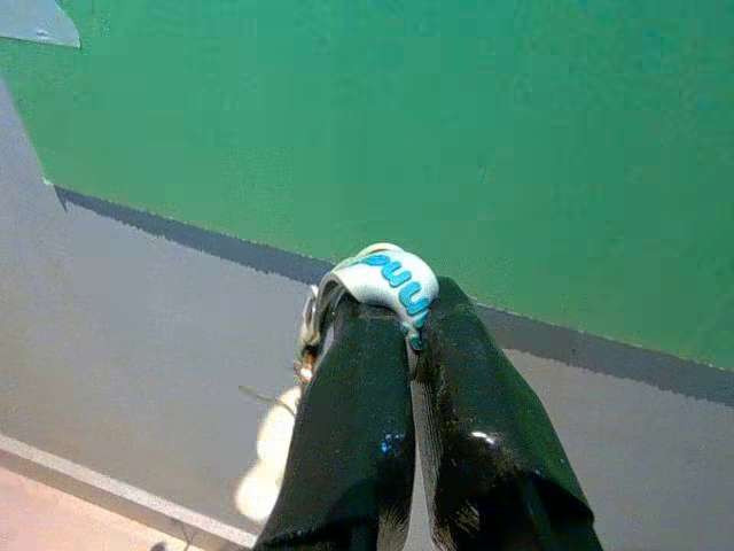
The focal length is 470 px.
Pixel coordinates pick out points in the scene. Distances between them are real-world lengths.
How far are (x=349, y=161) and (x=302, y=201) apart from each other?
4.3 centimetres

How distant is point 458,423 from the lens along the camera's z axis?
0.06 meters

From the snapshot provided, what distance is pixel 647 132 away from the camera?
0.608 feet

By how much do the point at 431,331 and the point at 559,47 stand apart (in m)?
0.15

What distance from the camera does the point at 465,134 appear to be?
0.21m

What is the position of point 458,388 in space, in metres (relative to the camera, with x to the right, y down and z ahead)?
(0.013, 0.016, 0.065)

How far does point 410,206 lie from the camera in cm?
24.2

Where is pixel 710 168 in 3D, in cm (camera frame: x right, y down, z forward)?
(13.7, -4.2, 18.5)

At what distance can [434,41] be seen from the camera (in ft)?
0.63

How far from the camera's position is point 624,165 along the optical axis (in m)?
0.20

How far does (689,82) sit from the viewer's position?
0.17m

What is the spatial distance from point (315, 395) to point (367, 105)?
0.594 feet

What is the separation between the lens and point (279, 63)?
0.22 metres

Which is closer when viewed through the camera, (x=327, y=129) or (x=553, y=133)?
(x=553, y=133)

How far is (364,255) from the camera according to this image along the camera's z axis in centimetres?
9.1

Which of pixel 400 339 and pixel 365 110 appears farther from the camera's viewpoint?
pixel 365 110

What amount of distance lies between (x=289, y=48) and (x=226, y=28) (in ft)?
0.11

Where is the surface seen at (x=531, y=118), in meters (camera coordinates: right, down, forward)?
(0.070, -0.065, 0.197)

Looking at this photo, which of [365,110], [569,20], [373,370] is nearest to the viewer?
[373,370]

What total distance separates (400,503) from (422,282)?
0.04 metres

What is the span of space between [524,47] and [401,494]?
179 millimetres

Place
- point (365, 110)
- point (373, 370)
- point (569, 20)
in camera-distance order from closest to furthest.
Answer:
point (373, 370) < point (569, 20) < point (365, 110)

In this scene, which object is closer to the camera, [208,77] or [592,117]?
[592,117]
